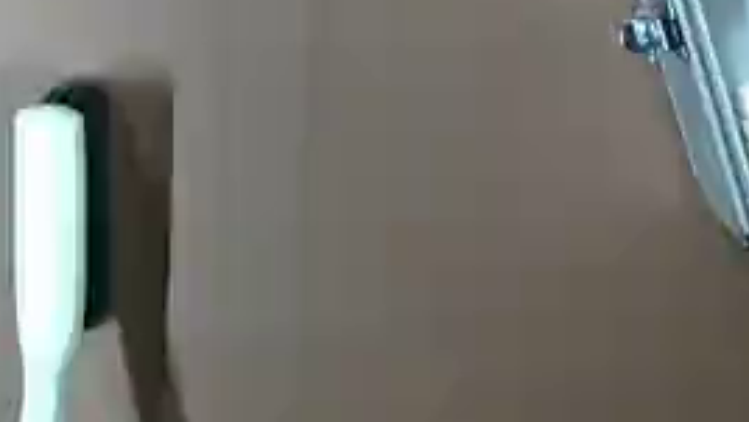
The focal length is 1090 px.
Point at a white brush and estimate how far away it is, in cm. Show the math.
Position in the image: (48, 129)
Opposite edges: (13, 297), (83, 297)
Span in the image = 83 - 13 = 70 px
Physical span ≈ 4.0 cm
Distance = focal length · physical span / span in the image = 1090 · 4.0 / 70 = 62.3 cm
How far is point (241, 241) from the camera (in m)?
0.651
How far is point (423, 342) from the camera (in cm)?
65.9
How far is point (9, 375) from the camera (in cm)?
66.0
